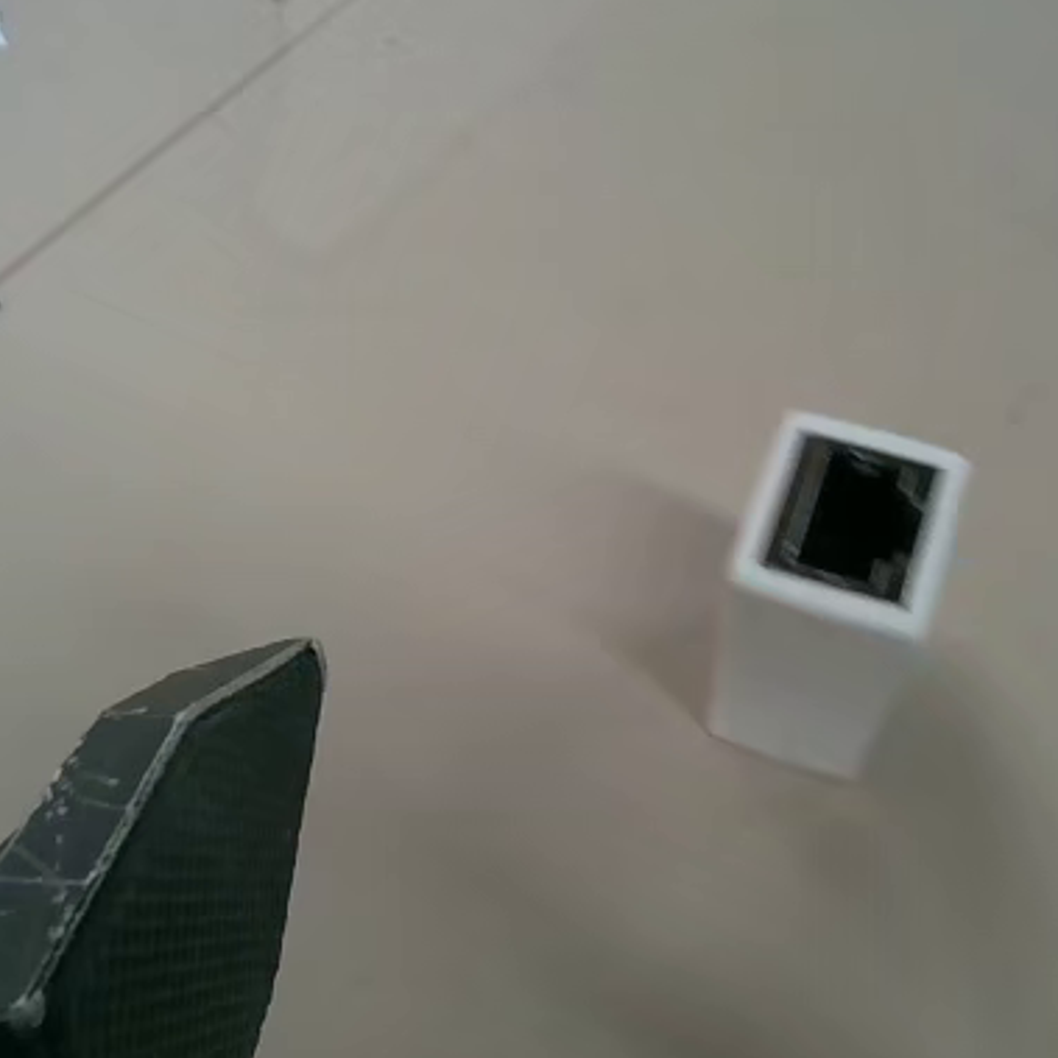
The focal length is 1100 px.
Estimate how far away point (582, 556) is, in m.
0.140
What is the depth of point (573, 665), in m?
0.132
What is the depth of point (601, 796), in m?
0.123
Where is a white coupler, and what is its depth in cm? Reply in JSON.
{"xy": [838, 595], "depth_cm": 10.1}
